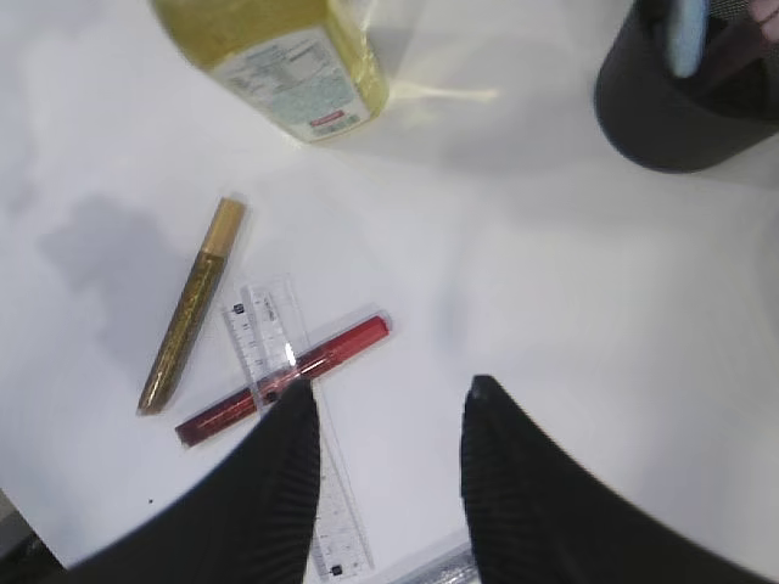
* **lateral gap from the gripper to the red glue at x=352, y=341:** left: 1.5 cm
* **the red glue at x=352, y=341 forward separation from the gripper tips along the approach axis:** 17.1 cm
